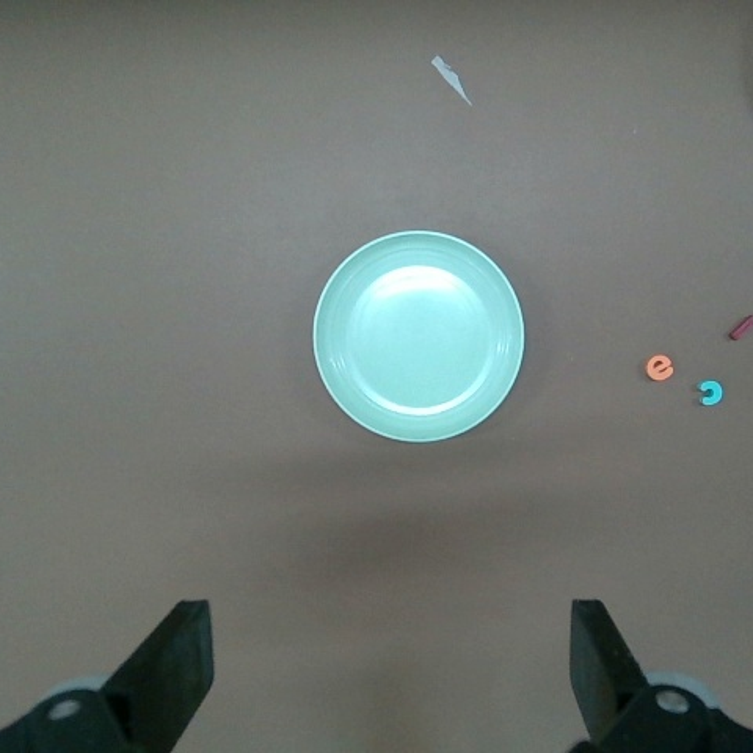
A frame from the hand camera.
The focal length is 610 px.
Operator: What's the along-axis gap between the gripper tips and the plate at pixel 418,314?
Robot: 17.0 inches
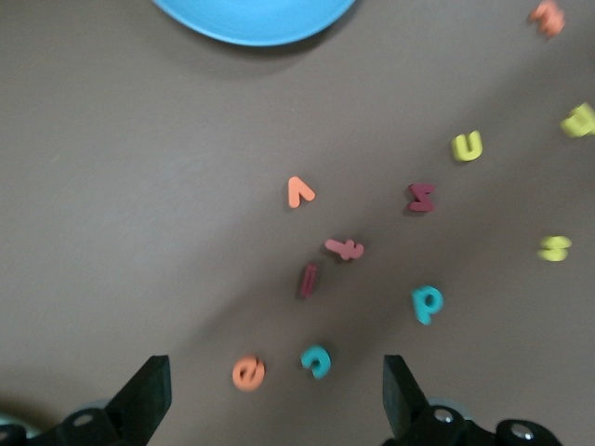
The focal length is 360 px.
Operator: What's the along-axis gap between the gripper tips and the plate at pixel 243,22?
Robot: 5.5 inches
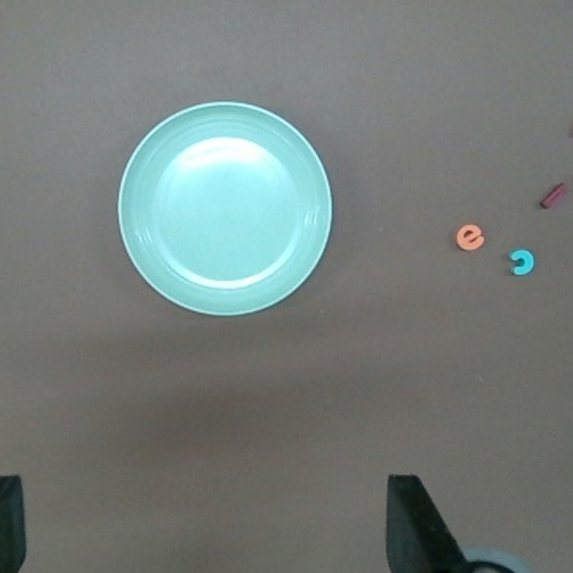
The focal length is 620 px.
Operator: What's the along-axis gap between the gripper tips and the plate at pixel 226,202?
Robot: 17.0 inches
